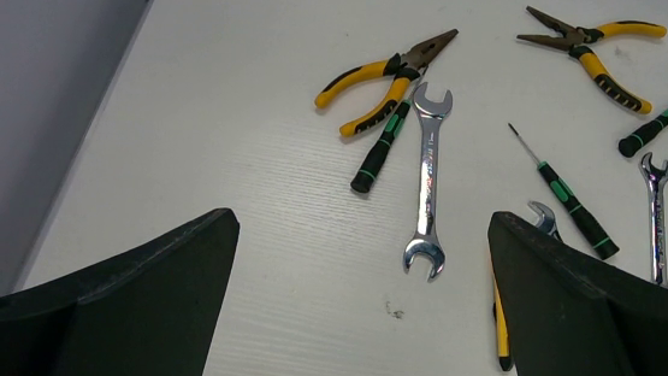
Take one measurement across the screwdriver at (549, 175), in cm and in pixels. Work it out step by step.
Real span ~ 14.5 cm
Opposite edges: (508, 123), (611, 255)
Span in the image = sqrt((611 - 508)**2 + (255 - 123)**2) = 167 px
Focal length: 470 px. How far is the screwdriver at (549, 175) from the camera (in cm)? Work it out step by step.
Depth = focal length * real span / span in the image = 470 * 14.5 / 167 = 40.8 cm
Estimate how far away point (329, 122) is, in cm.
42.5
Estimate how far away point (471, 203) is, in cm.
40.9
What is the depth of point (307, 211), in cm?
39.3
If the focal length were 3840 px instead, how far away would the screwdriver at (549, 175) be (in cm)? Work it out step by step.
Depth = focal length * real span / span in the image = 3840 * 14.5 / 167 = 333.4 cm
